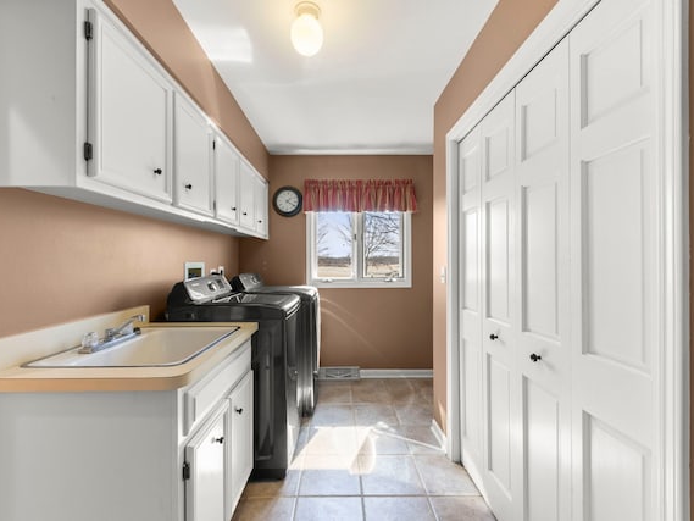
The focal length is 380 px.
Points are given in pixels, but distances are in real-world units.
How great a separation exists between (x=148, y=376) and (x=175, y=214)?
0.94 metres

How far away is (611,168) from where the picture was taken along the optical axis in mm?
1082

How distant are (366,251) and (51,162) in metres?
3.30

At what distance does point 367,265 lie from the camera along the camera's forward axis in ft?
13.8

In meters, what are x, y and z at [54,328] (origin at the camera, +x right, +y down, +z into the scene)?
(-1.05, 0.25, 1.35)

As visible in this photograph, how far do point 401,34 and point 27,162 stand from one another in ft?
5.83

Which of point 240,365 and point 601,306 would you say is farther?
point 240,365

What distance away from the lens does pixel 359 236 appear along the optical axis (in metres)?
4.20

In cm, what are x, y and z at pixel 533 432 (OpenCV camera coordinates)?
(72, 66, 150)

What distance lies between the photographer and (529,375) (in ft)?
4.98

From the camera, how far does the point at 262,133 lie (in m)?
3.53

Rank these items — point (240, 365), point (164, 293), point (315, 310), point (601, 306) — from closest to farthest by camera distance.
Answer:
point (601, 306)
point (240, 365)
point (164, 293)
point (315, 310)

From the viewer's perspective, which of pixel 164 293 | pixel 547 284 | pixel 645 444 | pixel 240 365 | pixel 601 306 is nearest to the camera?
pixel 645 444

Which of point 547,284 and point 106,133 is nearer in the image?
point 106,133

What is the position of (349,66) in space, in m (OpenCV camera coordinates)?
(0.01, -1.18, 2.34)

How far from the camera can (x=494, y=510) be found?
1.86 m

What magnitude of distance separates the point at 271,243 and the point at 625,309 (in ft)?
11.3

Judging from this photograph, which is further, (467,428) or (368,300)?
(368,300)

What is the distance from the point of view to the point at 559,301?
132 cm

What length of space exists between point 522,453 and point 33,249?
1969mm

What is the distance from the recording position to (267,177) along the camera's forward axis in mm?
4054

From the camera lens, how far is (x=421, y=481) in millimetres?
2165

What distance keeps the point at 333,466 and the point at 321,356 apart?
1.84 metres
